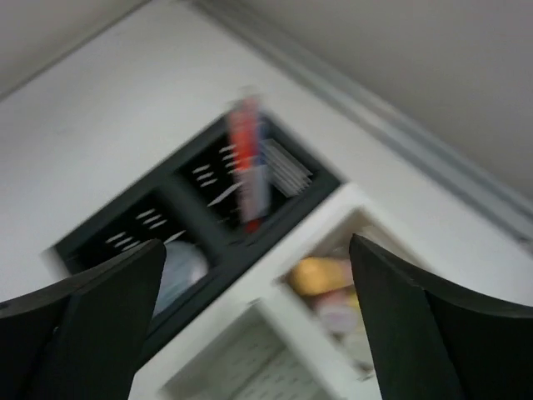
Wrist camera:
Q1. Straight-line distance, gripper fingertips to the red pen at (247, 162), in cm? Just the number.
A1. 12.3

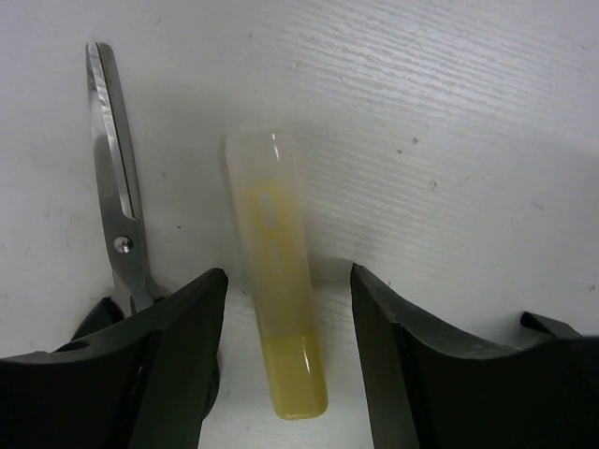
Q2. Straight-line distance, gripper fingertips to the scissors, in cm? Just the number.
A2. 6.9

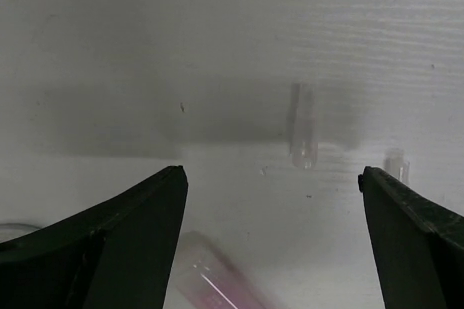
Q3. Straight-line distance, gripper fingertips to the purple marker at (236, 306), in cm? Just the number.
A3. 7.7

